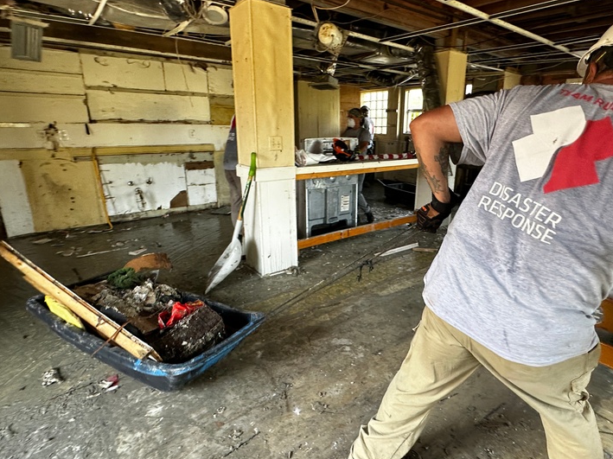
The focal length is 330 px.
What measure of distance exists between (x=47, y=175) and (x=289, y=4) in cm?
362

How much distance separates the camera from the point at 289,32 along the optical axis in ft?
9.14

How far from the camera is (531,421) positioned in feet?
5.21

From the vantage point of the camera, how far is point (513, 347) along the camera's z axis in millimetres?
906

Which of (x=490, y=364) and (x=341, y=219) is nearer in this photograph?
(x=490, y=364)

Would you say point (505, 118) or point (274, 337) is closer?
point (505, 118)

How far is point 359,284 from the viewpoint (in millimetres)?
3042

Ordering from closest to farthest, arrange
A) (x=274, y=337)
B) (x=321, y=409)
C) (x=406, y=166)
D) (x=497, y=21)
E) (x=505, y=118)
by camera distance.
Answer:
1. (x=505, y=118)
2. (x=321, y=409)
3. (x=274, y=337)
4. (x=497, y=21)
5. (x=406, y=166)

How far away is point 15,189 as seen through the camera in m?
4.37

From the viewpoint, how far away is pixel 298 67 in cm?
634

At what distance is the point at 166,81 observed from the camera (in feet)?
16.6

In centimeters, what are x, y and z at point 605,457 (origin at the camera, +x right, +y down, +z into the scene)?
(140, 106, 139)

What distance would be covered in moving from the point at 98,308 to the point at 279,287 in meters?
1.34

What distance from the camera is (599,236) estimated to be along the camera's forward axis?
758 millimetres

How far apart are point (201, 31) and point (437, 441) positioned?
3913 mm

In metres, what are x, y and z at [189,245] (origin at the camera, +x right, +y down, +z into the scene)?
(-1.33, 0.18, 4.12)

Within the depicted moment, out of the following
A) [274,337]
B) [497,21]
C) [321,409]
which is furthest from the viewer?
[497,21]

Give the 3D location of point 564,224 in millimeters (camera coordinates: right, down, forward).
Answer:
(679, -14, 785)

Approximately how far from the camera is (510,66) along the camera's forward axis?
5677mm

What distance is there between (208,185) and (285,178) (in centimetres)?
294

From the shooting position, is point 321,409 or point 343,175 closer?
point 321,409

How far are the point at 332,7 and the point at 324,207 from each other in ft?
6.54

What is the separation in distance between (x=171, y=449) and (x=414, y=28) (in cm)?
417
